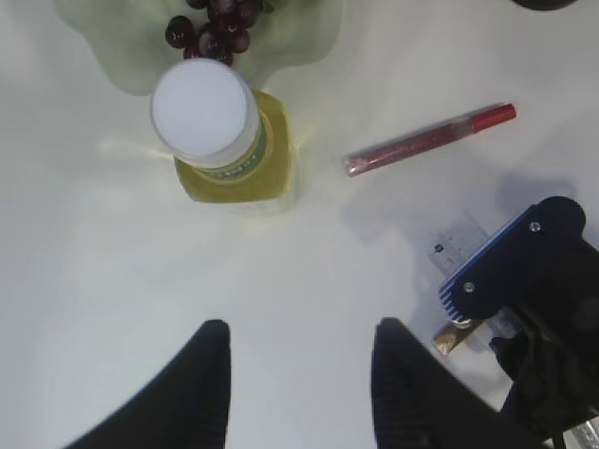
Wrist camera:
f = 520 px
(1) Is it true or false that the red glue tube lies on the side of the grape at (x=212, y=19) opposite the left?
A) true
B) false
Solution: A
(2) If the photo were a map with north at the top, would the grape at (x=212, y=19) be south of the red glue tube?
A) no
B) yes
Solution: A
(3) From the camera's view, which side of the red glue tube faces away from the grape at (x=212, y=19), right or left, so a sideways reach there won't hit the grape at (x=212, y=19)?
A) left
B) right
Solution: B
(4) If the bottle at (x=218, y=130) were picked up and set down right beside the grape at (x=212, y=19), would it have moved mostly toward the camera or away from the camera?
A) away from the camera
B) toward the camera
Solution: A
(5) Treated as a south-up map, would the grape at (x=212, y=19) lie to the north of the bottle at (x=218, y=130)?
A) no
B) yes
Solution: A
